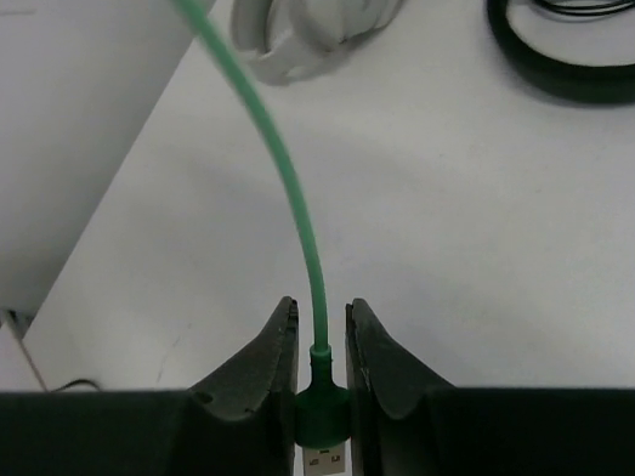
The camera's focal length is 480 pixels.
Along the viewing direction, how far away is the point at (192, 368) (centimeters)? about 41.1 cm
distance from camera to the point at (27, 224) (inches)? about 26.0 in
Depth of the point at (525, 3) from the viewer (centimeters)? about 33.9 cm
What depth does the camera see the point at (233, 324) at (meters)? about 0.400 m
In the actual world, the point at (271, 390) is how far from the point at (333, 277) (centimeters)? about 27.8 cm
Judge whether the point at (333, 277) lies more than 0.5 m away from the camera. no
